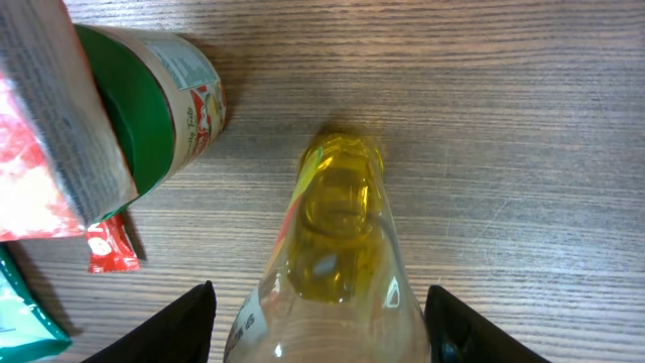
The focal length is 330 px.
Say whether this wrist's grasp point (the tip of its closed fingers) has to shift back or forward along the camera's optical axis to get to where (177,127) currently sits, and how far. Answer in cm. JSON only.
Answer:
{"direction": "forward", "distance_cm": 2.7}

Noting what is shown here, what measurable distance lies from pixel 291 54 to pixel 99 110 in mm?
99

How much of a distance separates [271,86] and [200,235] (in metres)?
0.11

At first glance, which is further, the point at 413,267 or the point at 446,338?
the point at 413,267

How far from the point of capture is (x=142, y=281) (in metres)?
0.23

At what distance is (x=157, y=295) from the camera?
238 mm

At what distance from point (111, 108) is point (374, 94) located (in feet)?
0.39

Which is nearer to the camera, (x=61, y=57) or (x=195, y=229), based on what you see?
(x=61, y=57)

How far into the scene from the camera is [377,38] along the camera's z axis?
0.519ft

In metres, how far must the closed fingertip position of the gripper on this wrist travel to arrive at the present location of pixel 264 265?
0.13

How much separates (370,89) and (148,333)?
0.14m

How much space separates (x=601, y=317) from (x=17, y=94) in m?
0.30

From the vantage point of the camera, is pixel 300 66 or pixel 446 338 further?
pixel 300 66

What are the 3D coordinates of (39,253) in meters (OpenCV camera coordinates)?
(-0.201, 0.053, 0.233)

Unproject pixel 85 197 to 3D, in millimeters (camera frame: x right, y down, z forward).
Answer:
(-60, 4, 83)

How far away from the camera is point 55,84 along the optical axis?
0.08 m

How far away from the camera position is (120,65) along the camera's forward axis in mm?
102

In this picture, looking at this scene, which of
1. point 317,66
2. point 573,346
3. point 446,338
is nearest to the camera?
point 446,338

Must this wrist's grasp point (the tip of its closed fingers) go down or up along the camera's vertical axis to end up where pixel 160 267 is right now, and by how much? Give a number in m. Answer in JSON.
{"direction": "down", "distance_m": 0.026}

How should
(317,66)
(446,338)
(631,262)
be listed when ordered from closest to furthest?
(446,338)
(317,66)
(631,262)

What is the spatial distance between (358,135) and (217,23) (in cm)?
9.1

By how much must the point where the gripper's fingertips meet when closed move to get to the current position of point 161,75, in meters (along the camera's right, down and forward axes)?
(-0.057, -0.073, 0.023)

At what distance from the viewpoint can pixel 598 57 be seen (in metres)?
0.15

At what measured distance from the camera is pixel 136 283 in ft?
0.77

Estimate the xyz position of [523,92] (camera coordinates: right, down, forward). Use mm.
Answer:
(101, -44, 161)

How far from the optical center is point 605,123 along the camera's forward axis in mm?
163

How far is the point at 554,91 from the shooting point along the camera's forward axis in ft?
0.52
